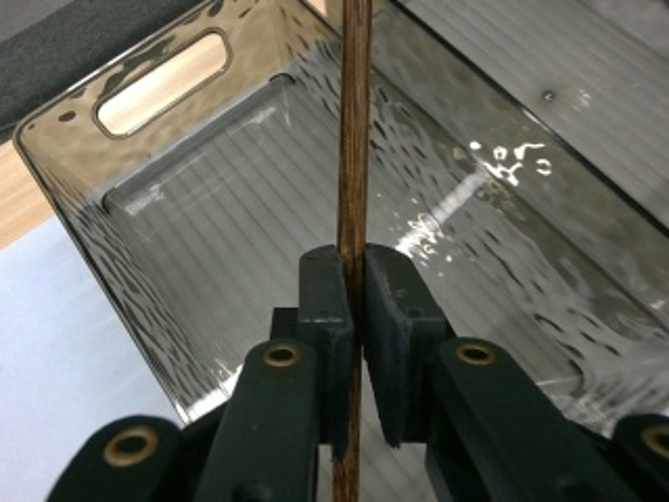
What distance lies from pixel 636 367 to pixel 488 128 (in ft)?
0.395

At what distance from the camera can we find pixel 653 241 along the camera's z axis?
0.180 m

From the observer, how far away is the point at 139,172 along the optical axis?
0.918 feet

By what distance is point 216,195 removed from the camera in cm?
27.2

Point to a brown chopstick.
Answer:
[354,157]

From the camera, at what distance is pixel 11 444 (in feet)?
0.751

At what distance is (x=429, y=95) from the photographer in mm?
245

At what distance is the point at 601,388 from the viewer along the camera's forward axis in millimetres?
207

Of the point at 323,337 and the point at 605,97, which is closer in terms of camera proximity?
the point at 323,337

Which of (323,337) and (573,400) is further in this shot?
(573,400)

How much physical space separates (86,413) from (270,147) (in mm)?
183

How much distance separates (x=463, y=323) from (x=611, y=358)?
0.067 meters

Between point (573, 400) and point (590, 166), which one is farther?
point (573, 400)

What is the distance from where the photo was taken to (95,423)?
231 mm

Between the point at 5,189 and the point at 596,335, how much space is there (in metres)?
0.359

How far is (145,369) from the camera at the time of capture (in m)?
0.240

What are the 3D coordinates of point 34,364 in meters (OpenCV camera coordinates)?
(-0.168, 0.064, 0.243)

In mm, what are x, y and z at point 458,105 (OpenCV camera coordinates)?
(62, -73, 230)
